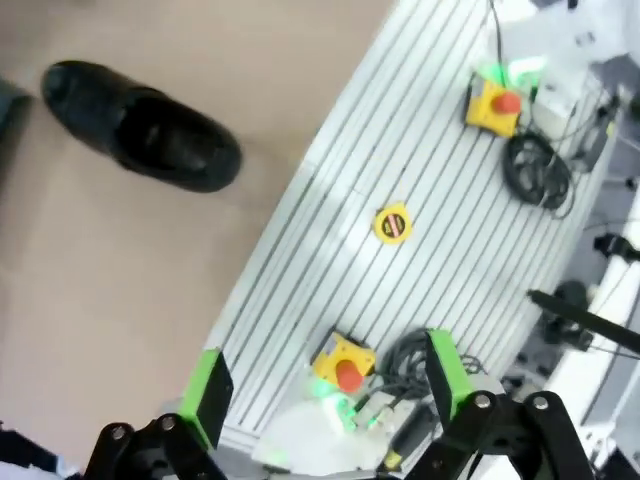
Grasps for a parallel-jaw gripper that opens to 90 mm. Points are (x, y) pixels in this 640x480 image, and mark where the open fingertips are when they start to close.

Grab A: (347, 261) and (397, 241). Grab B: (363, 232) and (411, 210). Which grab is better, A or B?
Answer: B

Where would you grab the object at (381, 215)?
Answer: [[380, 245], [399, 197]]

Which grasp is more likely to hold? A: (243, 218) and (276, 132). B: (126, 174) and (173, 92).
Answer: B

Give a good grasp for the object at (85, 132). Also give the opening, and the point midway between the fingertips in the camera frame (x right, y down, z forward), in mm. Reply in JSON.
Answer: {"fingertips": [[119, 171], [154, 83]], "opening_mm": 89, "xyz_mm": [-174, -111, 297]}

